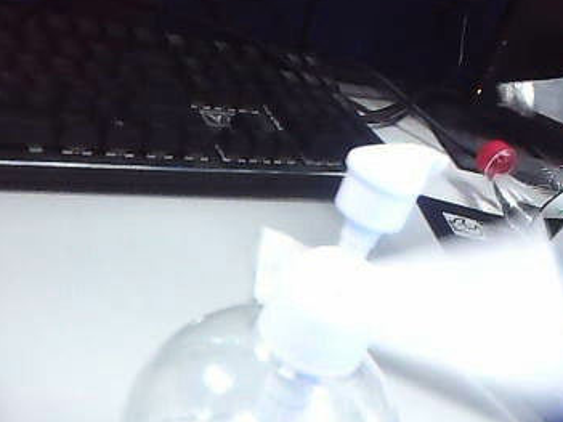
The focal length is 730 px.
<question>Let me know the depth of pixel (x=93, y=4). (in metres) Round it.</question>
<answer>The depth is 0.55m.</answer>
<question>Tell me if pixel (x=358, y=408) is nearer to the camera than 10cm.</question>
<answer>no</answer>
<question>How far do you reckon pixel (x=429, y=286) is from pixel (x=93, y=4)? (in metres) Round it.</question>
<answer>~0.31m</answer>
